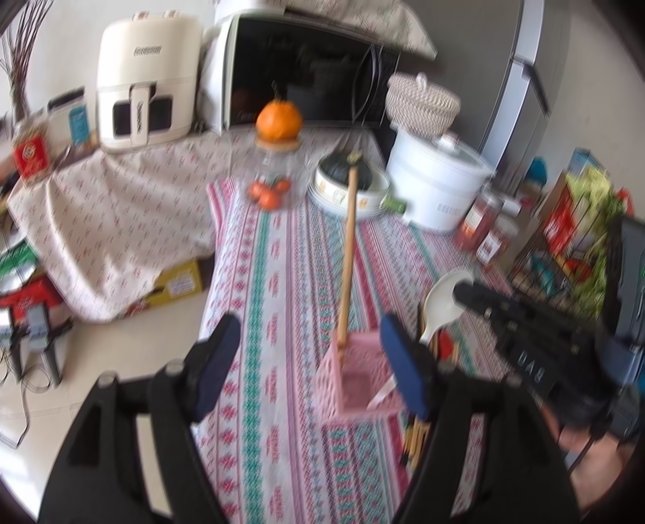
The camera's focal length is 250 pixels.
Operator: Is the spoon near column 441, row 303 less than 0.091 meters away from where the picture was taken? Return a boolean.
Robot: False
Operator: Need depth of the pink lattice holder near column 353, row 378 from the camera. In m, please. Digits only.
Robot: 0.270
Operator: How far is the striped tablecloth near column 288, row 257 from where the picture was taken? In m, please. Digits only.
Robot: 0.385
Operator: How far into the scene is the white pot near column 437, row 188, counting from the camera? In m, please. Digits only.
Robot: 0.435
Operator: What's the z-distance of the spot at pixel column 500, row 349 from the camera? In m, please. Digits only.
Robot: 0.104
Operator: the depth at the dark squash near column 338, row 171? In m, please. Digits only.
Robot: 0.431
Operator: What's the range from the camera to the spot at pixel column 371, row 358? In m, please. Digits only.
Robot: 0.246
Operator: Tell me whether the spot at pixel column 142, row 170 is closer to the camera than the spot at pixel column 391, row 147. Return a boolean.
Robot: True
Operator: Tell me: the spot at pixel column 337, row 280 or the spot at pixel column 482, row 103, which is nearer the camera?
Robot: spot at pixel column 337, row 280
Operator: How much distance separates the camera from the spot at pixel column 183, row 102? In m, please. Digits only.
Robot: 0.381
